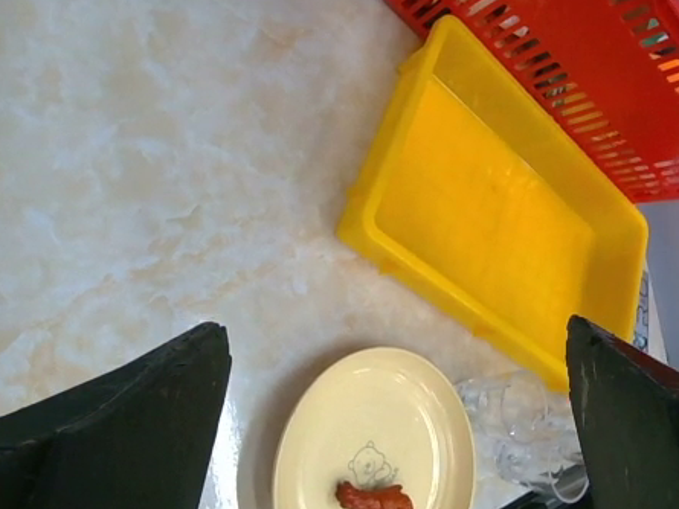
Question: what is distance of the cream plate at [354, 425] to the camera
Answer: That's 0.48 m.

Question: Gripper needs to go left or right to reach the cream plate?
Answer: Confirmed: left.

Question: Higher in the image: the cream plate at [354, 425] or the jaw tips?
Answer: The jaw tips are higher in the image.

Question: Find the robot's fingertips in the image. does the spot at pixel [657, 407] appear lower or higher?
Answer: The spot at pixel [657, 407] is lower in the image.

